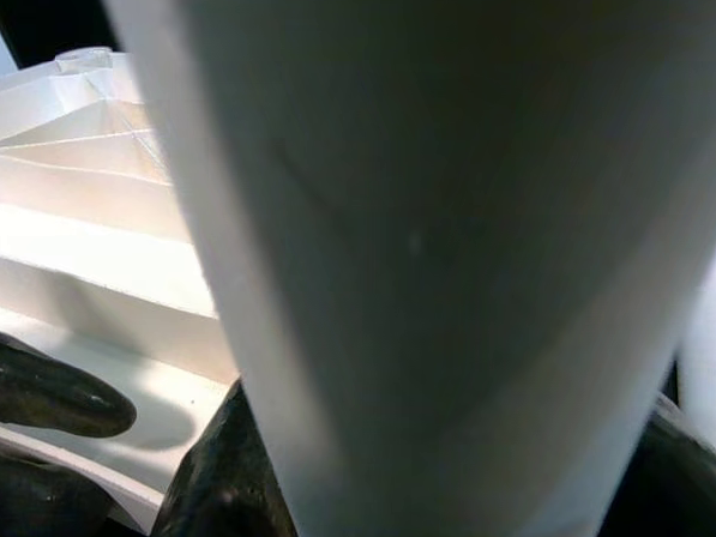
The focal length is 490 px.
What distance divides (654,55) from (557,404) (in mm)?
37

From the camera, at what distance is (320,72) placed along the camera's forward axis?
0.04 m

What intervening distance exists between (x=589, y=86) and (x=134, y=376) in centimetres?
18.3

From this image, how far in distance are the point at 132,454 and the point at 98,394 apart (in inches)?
1.48

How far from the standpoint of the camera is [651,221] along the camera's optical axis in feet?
0.17

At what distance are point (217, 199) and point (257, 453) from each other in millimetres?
33

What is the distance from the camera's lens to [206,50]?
0.04 m

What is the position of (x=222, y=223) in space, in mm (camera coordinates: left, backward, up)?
(14, -50, 5)

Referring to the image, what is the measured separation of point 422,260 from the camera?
0.04 meters

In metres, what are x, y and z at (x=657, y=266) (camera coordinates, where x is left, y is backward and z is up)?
(-0.035, -0.057, 0.000)

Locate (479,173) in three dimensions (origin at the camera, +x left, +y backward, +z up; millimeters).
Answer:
(-10, -41, 8)

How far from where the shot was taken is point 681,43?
40 millimetres

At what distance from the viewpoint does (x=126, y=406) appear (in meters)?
0.13

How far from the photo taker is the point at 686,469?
0.200ft

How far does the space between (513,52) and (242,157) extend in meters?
0.03

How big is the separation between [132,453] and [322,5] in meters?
0.16

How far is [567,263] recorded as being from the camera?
47mm

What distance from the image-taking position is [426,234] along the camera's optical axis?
44mm
